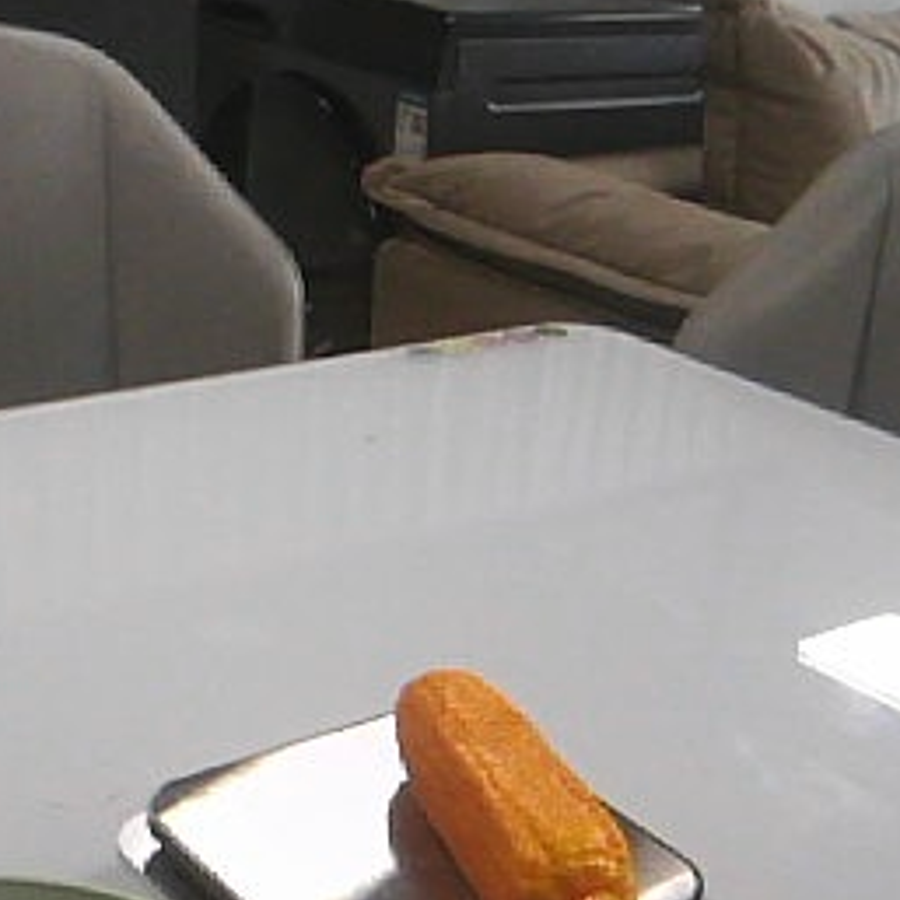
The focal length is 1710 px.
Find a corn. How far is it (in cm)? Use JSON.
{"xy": [523, 824], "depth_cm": 48.8}
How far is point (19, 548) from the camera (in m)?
0.816
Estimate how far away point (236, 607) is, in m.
0.773
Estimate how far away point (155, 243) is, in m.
1.261
